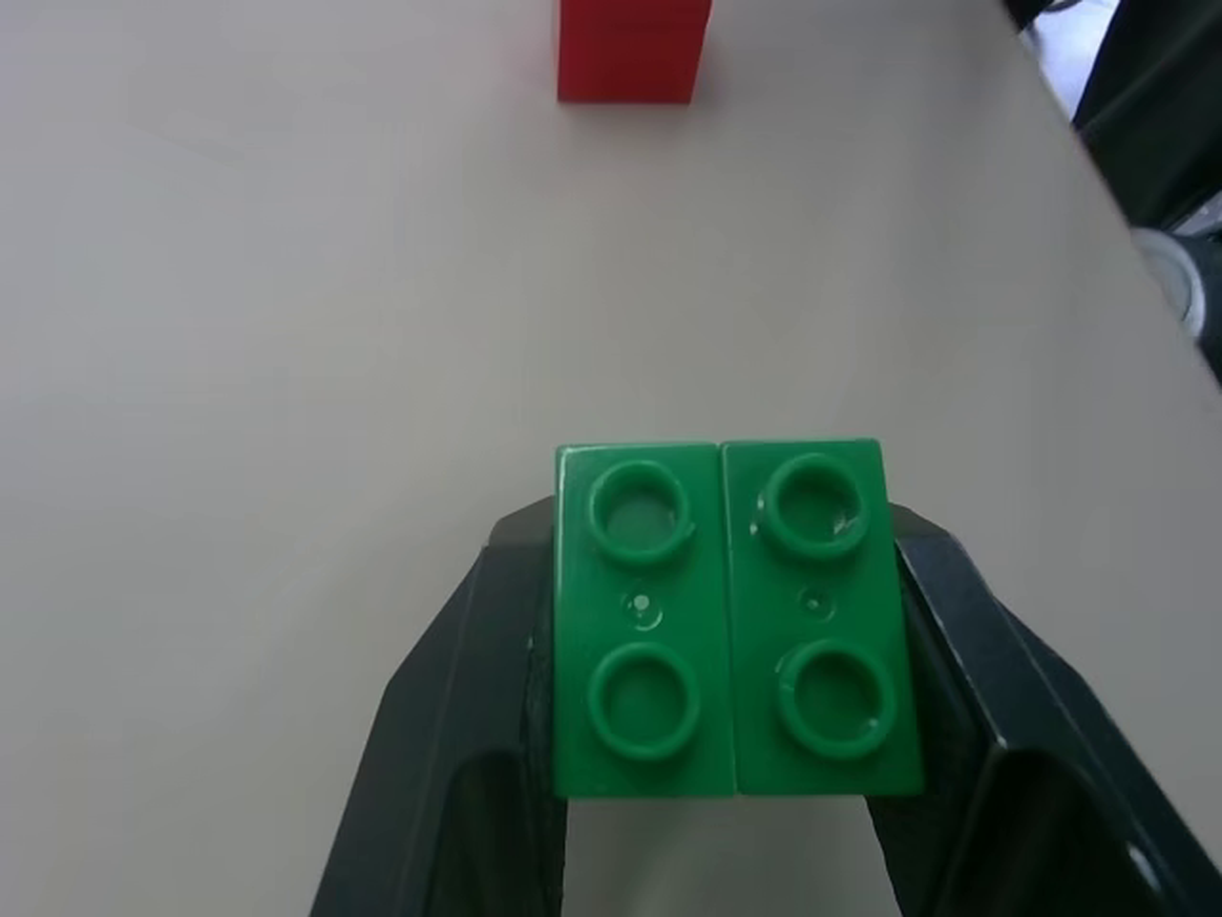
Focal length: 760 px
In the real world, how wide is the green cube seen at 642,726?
Around 1.7 cm

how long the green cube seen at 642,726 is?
Around 3.4 cm

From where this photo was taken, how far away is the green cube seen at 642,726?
Around 6.9 cm

